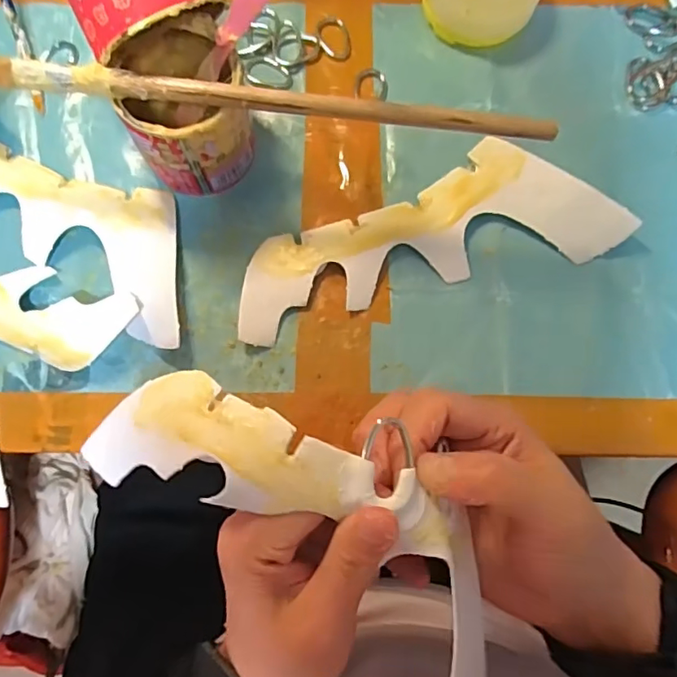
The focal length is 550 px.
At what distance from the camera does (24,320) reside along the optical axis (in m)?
0.291

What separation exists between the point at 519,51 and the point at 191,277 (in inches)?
9.55

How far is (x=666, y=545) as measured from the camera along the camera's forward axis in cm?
39.2

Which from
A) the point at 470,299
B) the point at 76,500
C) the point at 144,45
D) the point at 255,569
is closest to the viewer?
the point at 255,569

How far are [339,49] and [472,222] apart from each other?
135mm

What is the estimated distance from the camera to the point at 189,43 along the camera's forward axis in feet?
0.931

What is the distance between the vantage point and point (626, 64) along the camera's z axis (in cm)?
34.4

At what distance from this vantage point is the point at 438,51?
340 mm

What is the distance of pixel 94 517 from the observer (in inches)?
17.76

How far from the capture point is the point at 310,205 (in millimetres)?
321

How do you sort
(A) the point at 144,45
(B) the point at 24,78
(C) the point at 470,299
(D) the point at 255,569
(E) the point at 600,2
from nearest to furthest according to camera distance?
(D) the point at 255,569 < (B) the point at 24,78 < (A) the point at 144,45 < (C) the point at 470,299 < (E) the point at 600,2

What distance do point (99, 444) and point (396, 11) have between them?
30.6 cm

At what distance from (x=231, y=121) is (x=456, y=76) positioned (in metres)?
0.153

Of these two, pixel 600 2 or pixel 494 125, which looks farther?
pixel 600 2

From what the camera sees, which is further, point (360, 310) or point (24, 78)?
point (360, 310)

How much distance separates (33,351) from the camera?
0.297 m

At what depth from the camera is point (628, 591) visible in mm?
229

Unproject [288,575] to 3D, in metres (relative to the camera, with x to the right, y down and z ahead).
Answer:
(-0.020, 0.093, 0.212)

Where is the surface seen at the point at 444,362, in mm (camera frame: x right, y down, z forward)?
(60, 14, 312)

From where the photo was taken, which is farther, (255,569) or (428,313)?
(428,313)

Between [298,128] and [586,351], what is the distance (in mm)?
213

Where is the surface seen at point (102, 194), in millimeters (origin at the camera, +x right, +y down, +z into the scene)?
(-134, -82, 308)

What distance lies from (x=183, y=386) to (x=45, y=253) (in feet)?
0.515
